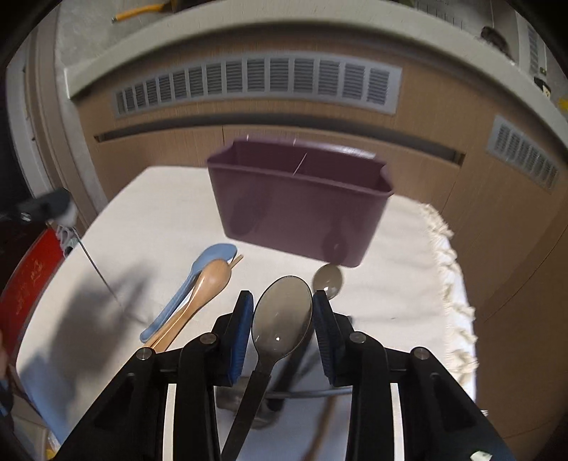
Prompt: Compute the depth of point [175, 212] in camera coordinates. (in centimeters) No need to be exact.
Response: 31

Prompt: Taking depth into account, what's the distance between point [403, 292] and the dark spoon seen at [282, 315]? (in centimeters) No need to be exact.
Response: 17

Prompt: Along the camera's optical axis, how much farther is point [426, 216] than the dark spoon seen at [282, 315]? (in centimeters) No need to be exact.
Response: 19

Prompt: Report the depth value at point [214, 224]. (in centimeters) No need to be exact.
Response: 29

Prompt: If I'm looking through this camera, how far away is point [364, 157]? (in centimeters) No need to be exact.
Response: 22

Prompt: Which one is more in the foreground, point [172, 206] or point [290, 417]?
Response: point [290, 417]

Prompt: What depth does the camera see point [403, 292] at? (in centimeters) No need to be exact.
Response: 21

